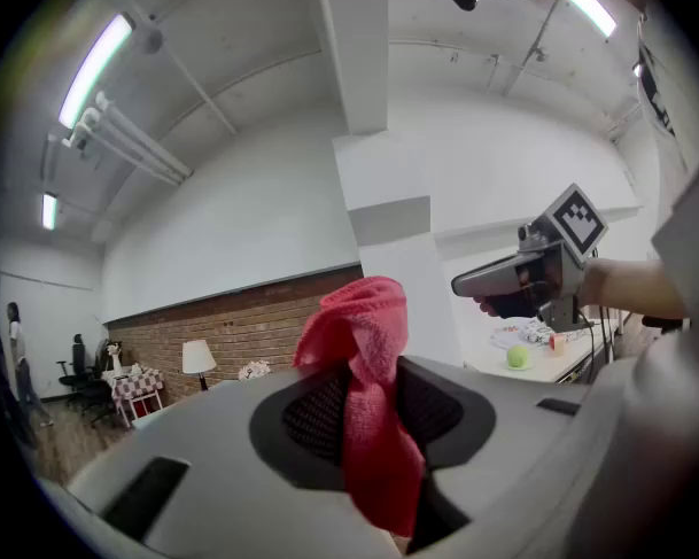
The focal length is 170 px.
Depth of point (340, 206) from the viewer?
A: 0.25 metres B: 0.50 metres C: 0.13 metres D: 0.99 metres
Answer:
D
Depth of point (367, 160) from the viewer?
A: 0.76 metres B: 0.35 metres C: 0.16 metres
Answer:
A
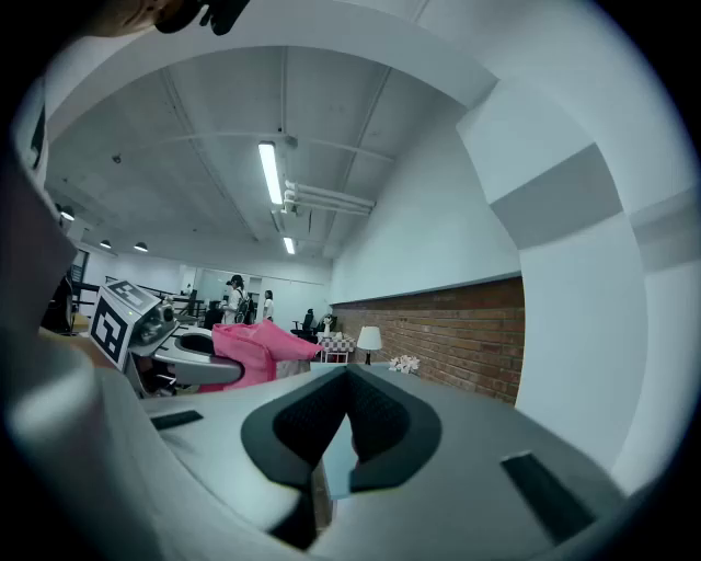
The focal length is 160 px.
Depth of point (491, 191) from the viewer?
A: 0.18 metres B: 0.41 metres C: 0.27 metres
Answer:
B
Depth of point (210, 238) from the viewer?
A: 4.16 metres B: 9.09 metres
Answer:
A
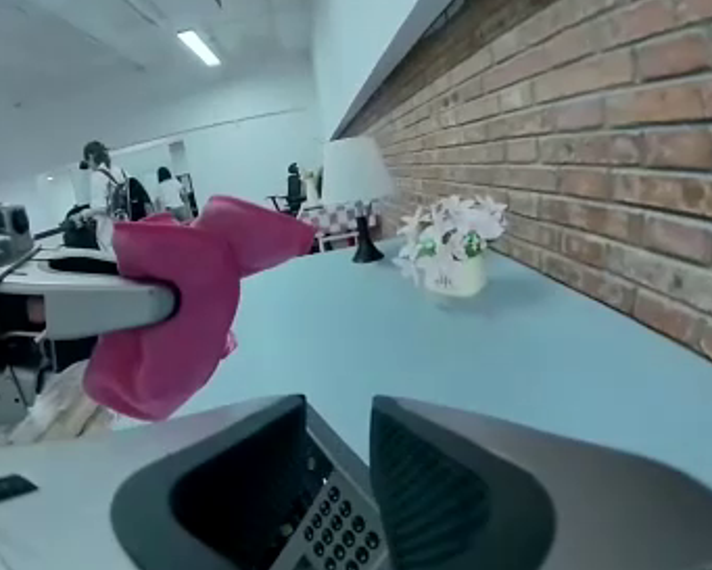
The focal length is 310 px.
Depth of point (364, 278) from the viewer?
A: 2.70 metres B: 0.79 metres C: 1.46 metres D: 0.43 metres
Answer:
B
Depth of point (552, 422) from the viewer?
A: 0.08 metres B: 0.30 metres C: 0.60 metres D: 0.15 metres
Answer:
B
